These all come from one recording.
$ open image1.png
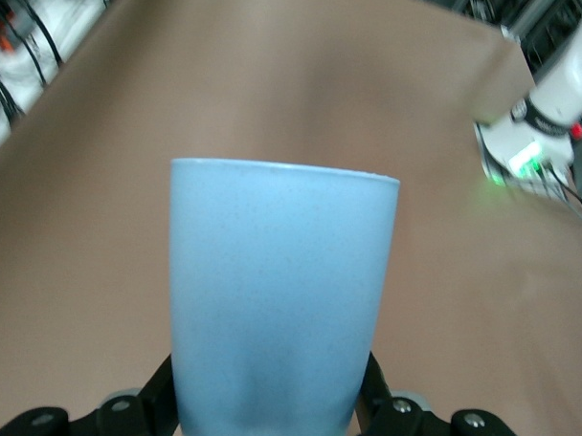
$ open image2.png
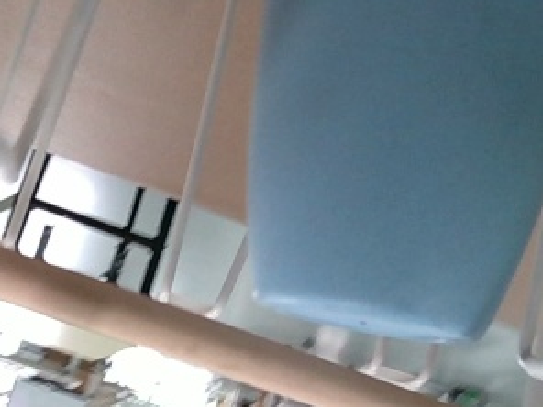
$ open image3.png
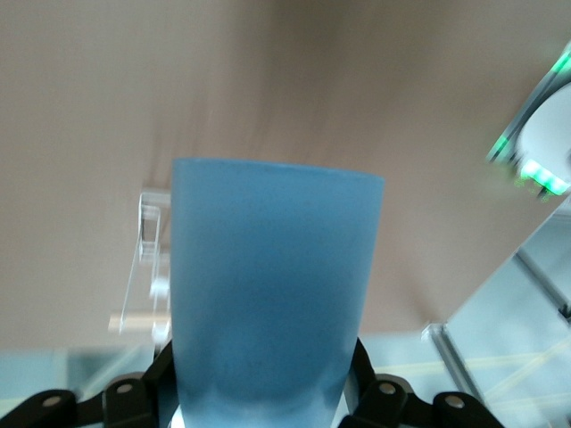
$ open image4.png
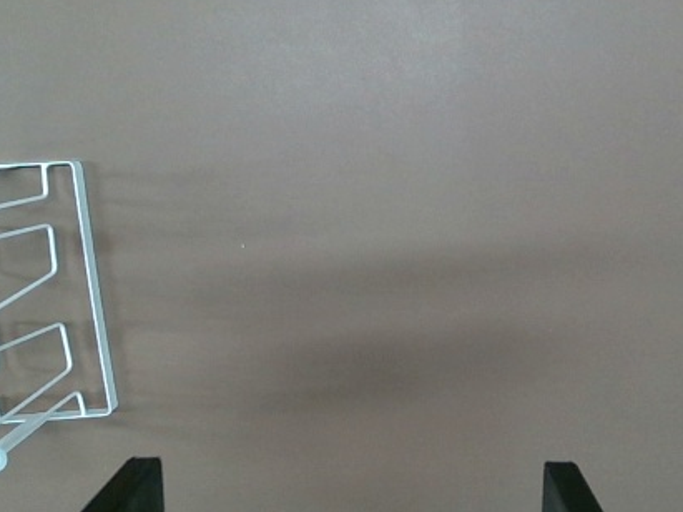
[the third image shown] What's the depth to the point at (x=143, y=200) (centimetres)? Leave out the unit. 50.5
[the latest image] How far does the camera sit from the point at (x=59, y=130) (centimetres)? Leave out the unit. 56.4
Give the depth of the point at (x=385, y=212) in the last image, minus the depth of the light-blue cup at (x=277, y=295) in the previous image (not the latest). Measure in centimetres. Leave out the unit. 45.3
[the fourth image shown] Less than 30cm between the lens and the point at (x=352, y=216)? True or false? false
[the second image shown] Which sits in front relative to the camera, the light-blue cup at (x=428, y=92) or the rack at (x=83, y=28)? light-blue cup
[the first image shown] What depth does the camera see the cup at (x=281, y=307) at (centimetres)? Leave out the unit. 9.6
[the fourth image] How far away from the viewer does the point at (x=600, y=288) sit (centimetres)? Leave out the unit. 54.5
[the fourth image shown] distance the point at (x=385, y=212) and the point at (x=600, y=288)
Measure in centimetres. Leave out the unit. 19.8
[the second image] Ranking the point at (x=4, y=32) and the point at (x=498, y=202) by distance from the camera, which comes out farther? point at (x=4, y=32)
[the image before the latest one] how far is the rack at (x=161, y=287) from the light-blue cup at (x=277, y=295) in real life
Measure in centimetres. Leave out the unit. 34.9
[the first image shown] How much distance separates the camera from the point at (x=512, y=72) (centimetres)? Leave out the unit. 115.8
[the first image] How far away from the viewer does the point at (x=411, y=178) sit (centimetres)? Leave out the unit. 78.4
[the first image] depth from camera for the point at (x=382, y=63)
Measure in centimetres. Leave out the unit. 100.0
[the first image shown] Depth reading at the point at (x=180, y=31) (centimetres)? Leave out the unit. 86.6
